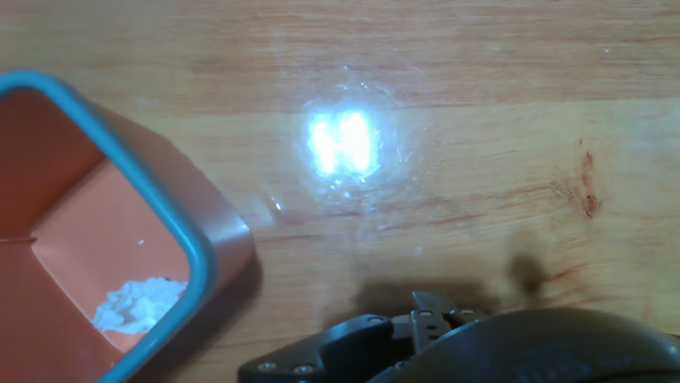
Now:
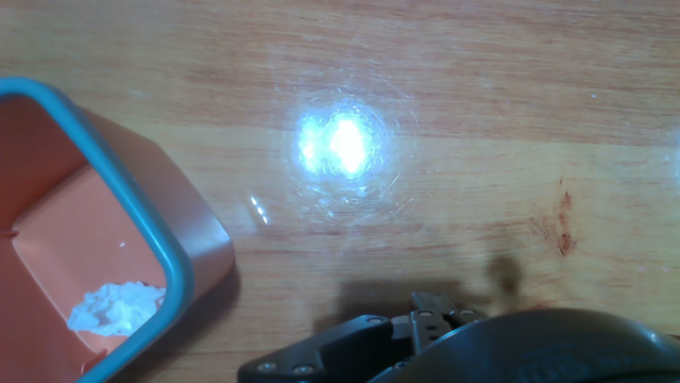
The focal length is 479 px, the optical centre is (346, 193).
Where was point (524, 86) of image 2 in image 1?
[534, 47]
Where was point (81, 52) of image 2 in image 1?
[83, 53]
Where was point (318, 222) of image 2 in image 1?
[335, 204]
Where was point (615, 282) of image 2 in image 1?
[645, 240]
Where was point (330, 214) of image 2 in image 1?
[347, 194]
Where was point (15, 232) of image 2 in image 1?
[33, 238]
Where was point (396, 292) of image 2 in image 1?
[420, 268]
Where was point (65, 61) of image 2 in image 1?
[68, 63]
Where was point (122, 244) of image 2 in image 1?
[142, 241]
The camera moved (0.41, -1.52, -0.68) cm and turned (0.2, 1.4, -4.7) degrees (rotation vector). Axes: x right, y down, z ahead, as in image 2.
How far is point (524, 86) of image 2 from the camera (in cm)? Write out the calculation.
Match in image 1: (534, 47)
Lens distortion: small
Without the rotation = (534, 47) rotated by (-0.2, -1.4, 4.7) degrees = (532, 65)
Parallax in y = 65 - 86 = -21 px
Pixels from centre = 65 - 193 = -128 px
Depth = (focal length · move down - pixels from centre · move ahead) / parallax = (479 · (-1.52) - (-128) · (-0.68)) / (-21) = (-728.08 - 87.04) / (-21) = -815.12 / (-21) = 38.8 cm
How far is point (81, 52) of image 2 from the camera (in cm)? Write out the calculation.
Match in image 1: (83, 53)
Lens distortion: small
Without the rotation = (83, 53) rotated by (-0.2, -1.4, 4.7) degrees = (80, 31)
Parallax in y = 31 - 52 = -21 px
Pixels from centre = 31 - 193 = -162 px
Depth = (focal length · move down - pixels from centre · move ahead) / parallax = (479 · (-1.52) - (-162) · (-0.68)) / (-21) = (-728.08 - 110.16) / (-21) = -838.24 / (-21) = 39.9 cm
